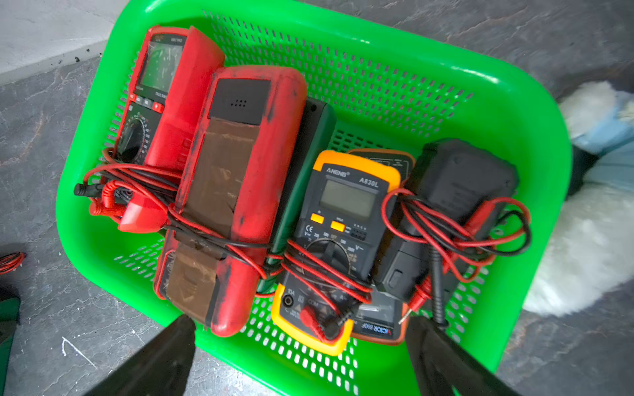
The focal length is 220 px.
Can you confirm the jaws are lined up with the multimeter at pixel 340,230 to within 10 millimetres?
nope
What's the distance from the claw tips to the red-cased meter at pixel 179,61? Use a full sentence.
The gap between the jaw tips and the red-cased meter at pixel 179,61 is about 203 millimetres.
Give the along-axis distance from the fingertip plane to the multimeter at pixel 340,230. Use a full sentence.
The approach-axis offset between the TCP and the multimeter at pixel 340,230 is 78 millimetres.
